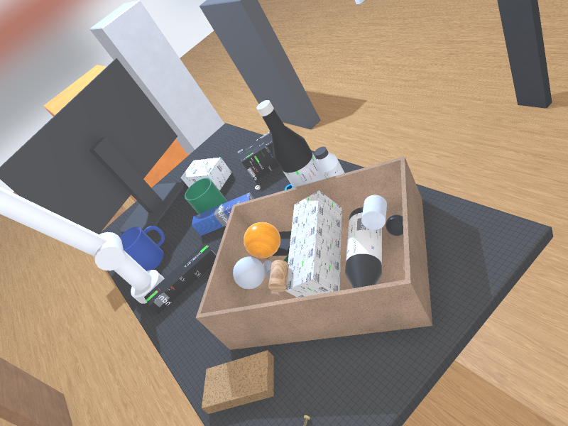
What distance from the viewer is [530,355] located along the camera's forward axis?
1.272 meters

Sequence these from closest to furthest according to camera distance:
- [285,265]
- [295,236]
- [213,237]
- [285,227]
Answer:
[285,265] → [295,236] → [285,227] → [213,237]

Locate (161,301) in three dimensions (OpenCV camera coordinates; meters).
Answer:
(-0.294, 0.212, 1.088)

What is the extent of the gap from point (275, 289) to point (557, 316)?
95.0 cm

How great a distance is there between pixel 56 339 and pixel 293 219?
2089mm

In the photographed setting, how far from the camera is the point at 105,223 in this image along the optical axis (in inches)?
53.00

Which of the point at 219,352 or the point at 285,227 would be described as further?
the point at 285,227

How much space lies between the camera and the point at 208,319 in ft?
2.742

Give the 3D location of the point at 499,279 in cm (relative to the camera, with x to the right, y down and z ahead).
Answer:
(35.1, 10.8, 73.7)

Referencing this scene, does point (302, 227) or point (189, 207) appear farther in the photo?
point (189, 207)

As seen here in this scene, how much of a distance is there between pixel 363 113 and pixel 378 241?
5.997 feet

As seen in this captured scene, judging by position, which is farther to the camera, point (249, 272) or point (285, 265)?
point (249, 272)

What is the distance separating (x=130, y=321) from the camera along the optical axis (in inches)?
88.78

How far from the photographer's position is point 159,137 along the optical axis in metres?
1.504

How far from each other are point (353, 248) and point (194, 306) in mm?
425

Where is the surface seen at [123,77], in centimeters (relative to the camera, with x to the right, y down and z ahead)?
(-49.7, -41.8, 140.0)

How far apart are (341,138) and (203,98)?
0.929m

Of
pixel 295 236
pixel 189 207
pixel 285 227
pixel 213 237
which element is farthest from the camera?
pixel 189 207

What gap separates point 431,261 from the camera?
2.705 feet

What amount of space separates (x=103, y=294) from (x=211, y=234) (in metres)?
1.609

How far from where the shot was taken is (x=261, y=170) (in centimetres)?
129.3

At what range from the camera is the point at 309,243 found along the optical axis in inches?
33.60

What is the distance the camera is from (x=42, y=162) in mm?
1204
